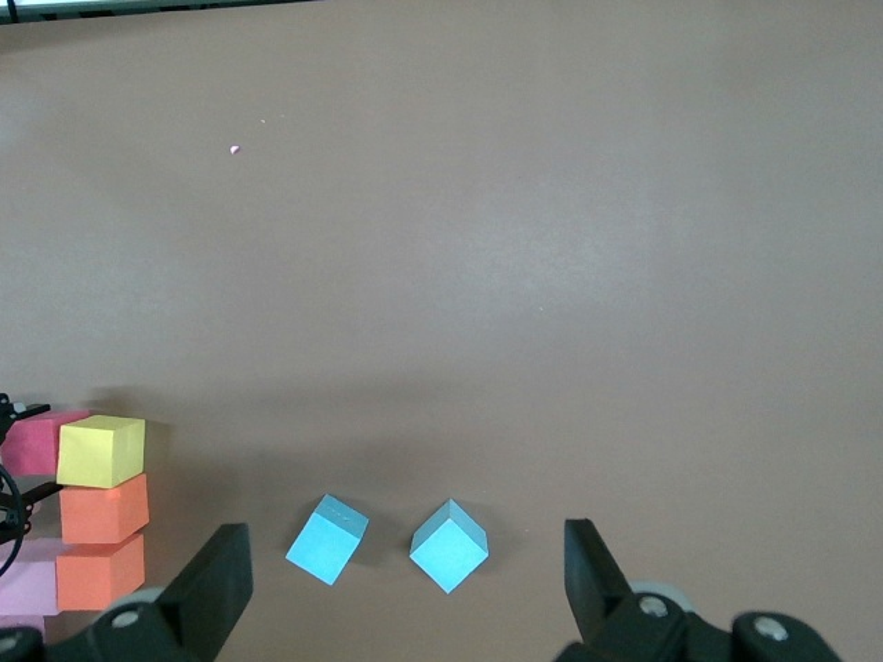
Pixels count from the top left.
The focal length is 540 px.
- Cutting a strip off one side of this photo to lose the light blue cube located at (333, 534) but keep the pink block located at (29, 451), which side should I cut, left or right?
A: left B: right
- B: right
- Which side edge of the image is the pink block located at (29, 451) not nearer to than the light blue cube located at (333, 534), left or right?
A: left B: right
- B: right
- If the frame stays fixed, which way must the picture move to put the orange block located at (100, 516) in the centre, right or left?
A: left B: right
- B: right
